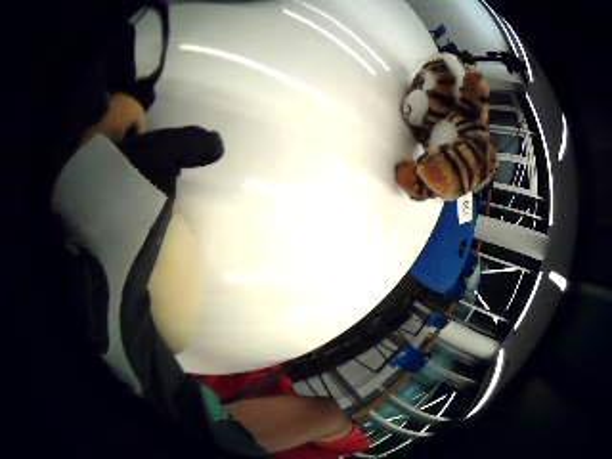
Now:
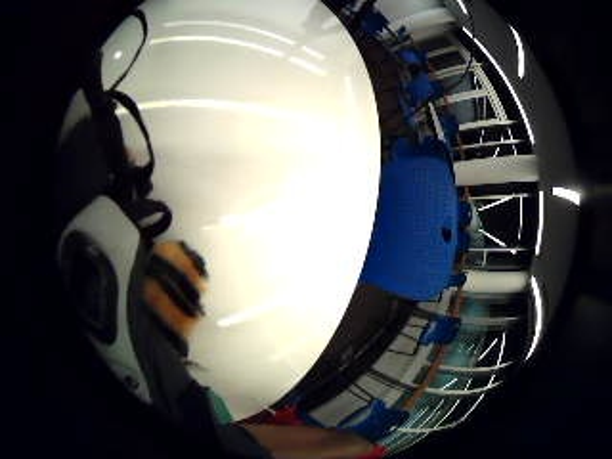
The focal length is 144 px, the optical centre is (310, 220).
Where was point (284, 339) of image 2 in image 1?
[422, 229]
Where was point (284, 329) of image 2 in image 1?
[424, 224]
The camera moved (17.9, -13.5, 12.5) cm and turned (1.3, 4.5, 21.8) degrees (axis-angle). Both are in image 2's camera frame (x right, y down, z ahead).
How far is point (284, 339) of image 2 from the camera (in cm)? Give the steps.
In image 1: (422, 229)
Lens distortion: too large to triangulate
Estimated depth ~ 8.7 cm
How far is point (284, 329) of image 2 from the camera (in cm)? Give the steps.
In image 1: (424, 224)
Lens distortion: too large to triangulate
Estimated depth ~ 8.7 cm
